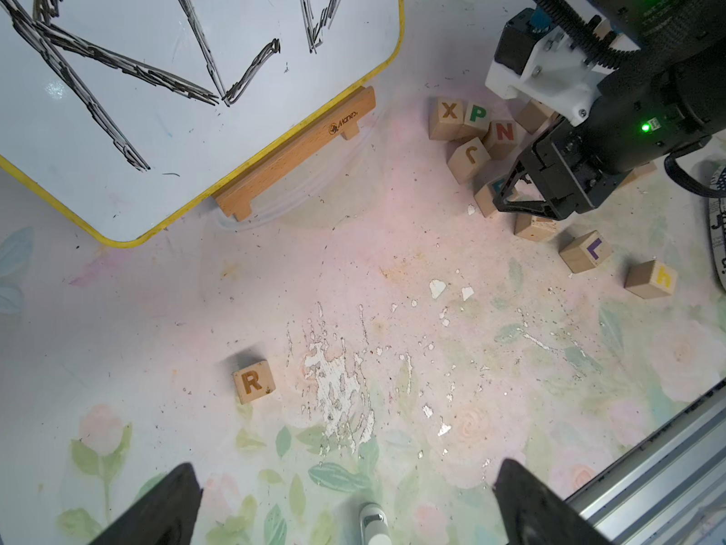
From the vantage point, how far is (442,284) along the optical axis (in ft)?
1.15

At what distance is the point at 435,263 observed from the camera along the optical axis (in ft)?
1.16

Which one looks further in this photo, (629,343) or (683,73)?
(629,343)

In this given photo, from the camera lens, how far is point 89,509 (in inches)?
10.30

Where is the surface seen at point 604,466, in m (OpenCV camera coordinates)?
(0.262, 0.197, 0.334)

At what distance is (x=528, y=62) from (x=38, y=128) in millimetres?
342

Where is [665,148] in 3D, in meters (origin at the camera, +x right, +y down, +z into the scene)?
(0.193, -0.074, 0.211)

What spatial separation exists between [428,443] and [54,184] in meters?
0.38

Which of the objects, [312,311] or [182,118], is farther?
[312,311]

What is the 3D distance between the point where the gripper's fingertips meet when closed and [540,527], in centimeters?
5.1

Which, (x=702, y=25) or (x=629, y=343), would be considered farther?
(x=629, y=343)

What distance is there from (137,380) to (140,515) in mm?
290

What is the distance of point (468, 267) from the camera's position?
359mm

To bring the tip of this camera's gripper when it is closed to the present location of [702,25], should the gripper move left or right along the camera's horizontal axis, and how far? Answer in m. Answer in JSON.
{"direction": "right", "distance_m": 0.168}

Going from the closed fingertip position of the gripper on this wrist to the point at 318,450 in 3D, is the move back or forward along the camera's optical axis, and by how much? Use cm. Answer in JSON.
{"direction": "forward", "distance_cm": 20.6}

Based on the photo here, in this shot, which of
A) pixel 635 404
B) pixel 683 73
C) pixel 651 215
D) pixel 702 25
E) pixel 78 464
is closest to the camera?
pixel 702 25

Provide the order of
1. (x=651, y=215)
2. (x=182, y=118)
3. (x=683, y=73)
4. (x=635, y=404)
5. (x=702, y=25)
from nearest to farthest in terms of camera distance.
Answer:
(x=702, y=25), (x=683, y=73), (x=182, y=118), (x=635, y=404), (x=651, y=215)

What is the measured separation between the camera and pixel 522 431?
0.33 m

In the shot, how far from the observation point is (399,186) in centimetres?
36.7

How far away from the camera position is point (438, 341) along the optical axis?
0.34 metres

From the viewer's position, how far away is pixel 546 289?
14.40 inches

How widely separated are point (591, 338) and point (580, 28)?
0.947 ft

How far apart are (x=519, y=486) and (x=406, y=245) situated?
0.29 metres

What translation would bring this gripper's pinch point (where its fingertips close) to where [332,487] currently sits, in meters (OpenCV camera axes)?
(-0.025, 0.145, 0.201)

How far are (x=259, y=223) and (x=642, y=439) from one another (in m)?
0.48

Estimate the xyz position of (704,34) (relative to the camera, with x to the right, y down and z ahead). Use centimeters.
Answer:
(16.8, -11.0, 16.9)

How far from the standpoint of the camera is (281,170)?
30.2 cm
